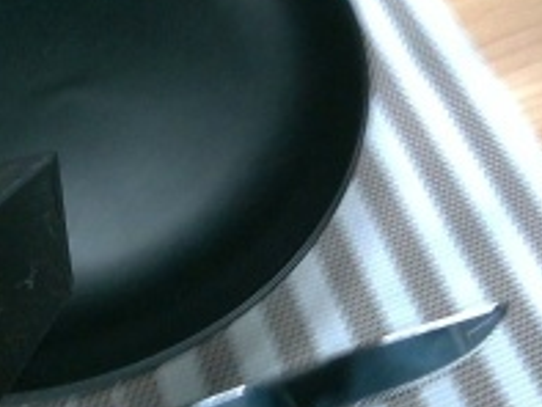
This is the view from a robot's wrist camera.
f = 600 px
- far object the knife at (295, 397) vs point (4, 23): point (4, 23)
- which farther point (293, 243) vs the black frying pan at (31, 86): black frying pan at (31, 86)
- depth reading for point (130, 290) (cm): 17.8
- depth of point (53, 400) (cm): 14.4
- point (535, 100) z distance from camera (cm): 22.1
- point (254, 248) distance from viewpoint (cm): 17.7
